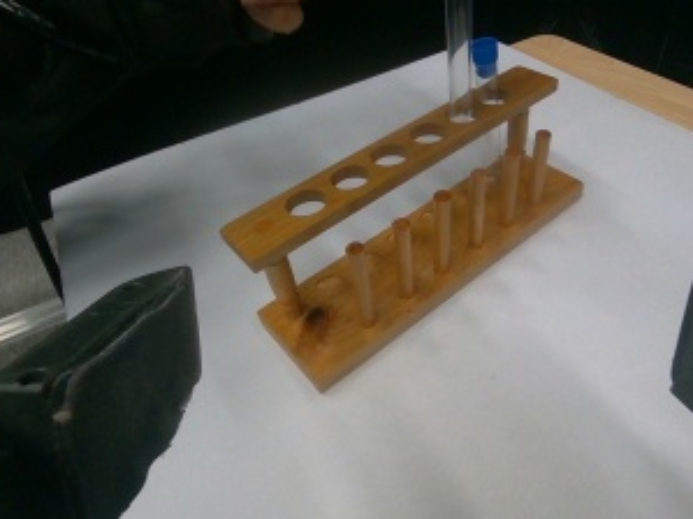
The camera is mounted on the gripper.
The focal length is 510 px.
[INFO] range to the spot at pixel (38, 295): 1375 mm
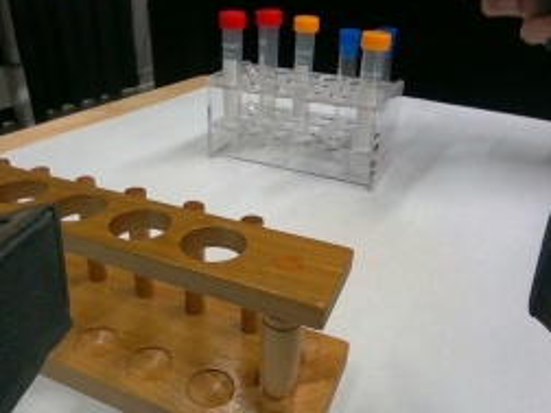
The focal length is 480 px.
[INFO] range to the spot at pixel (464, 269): 301 mm
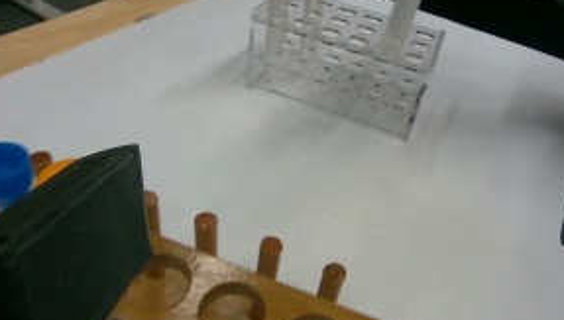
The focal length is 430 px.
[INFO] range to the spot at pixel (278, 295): 155 mm
